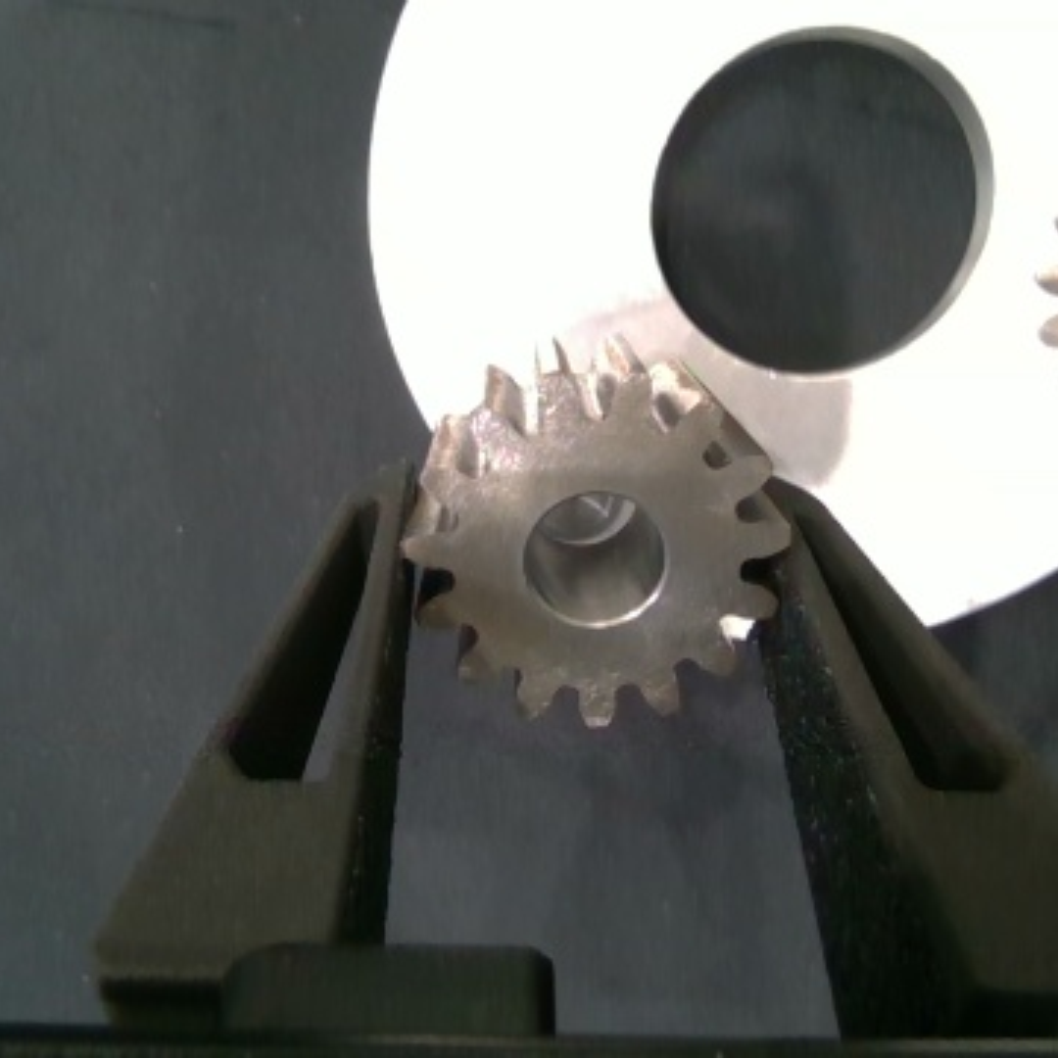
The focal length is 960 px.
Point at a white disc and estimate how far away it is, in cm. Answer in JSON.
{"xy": [974, 468], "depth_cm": 15.2}
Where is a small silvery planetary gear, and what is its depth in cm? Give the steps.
Position in the image: (589, 589)
Edge pixels: (455, 418), (734, 666)
Apparent size = √((734 − 455)² + (666 − 418)²) = 373 px
Actual size ≈ 4.1 cm
Distance = focal length × actual size ÷ apparent size = 960 × 4.1 ÷ 373 = 10.6 cm
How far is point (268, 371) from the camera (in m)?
0.16
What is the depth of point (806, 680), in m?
0.10
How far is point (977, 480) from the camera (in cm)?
15.3
